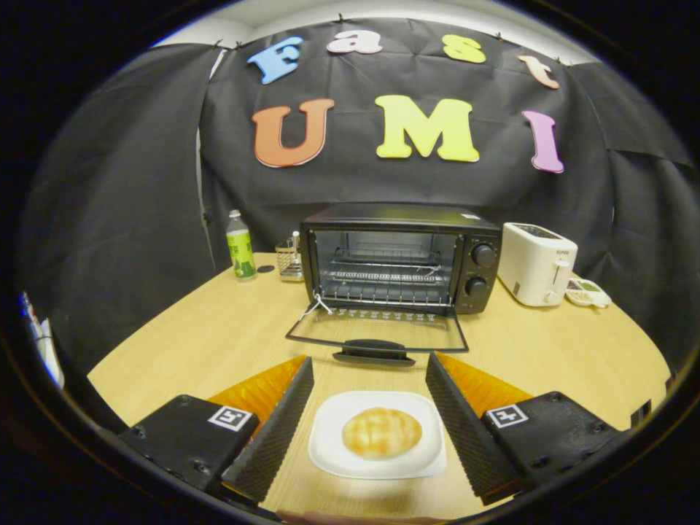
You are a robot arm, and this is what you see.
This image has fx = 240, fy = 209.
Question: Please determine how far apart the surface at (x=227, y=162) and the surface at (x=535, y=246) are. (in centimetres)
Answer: 99.4 cm

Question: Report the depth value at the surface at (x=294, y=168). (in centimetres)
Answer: 73.8 cm

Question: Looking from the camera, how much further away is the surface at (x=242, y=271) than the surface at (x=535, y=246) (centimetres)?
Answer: 21.5 cm

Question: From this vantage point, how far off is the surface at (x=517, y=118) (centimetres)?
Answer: 55.0 cm

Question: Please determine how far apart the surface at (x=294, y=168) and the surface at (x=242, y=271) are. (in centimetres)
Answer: 43.0 cm

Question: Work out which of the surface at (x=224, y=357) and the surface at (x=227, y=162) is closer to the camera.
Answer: The surface at (x=224, y=357)

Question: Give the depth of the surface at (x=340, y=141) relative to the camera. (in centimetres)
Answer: 69.6 cm

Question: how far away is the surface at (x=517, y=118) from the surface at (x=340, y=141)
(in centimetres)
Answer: 67.3 cm

